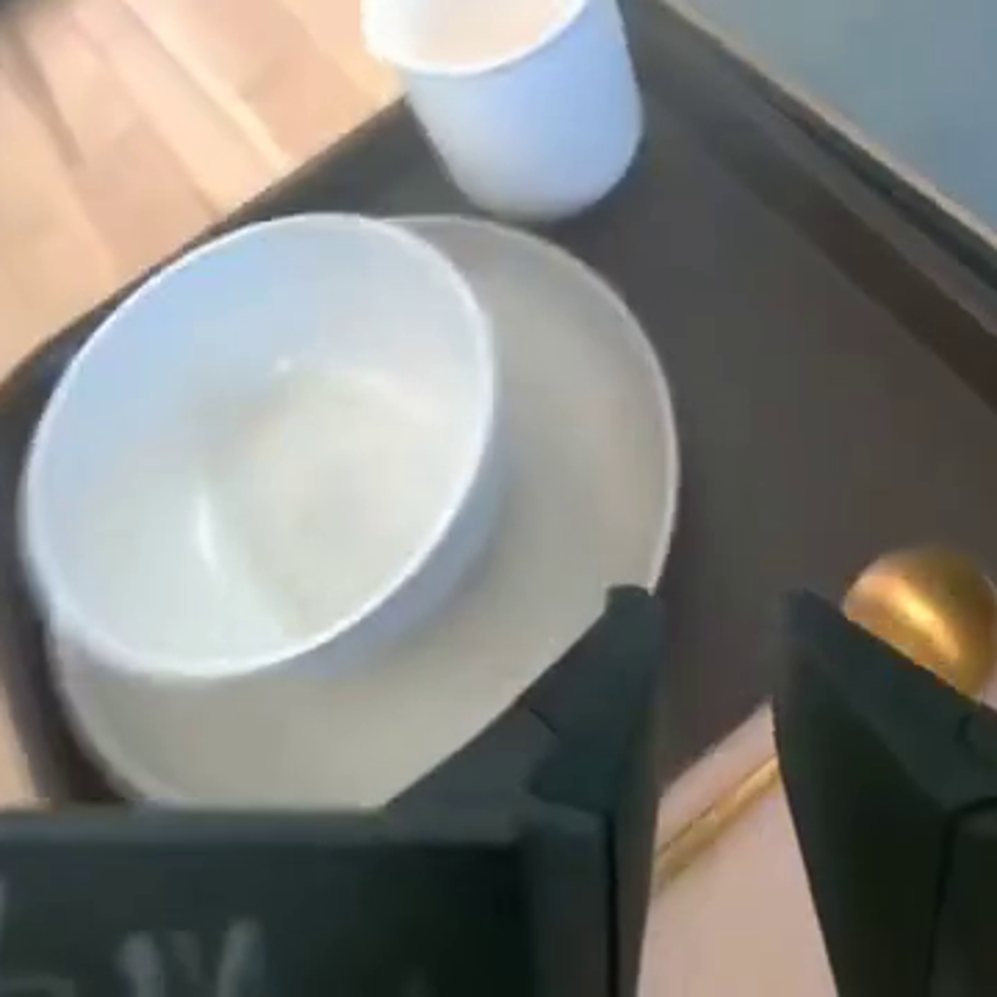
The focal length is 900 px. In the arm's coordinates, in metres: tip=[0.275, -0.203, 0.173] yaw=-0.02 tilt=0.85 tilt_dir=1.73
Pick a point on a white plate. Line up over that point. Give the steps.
White plate: pixel (569, 499)
Where the gripper would land: (783, 824)
Gap right in the image ≈ -0.065 m
Gap up in the image ≈ 0.109 m
Image right, in the arm's axes = (cos(yaw), sin(yaw)) = (cos(-0.02), sin(-0.02)) = (1.000, -0.020)
Image up, in the arm's axes = (-sin(yaw), cos(yaw)) = (0.020, 1.000)
Move = gap right × image right + gap up × image up = -0.065 × (1.000, -0.020) + 0.109 × (0.020, 1.000) = (-0.063, 0.110) m
Goal = tip + move = (0.275, -0.203) + (-0.063, 0.110) = (0.212, -0.093) m
Length of the move = √((-0.063)² + 0.110²) = 0.127 m
Lined up already (within 0.02 m)? 0.127 ≥ 0.02, so no
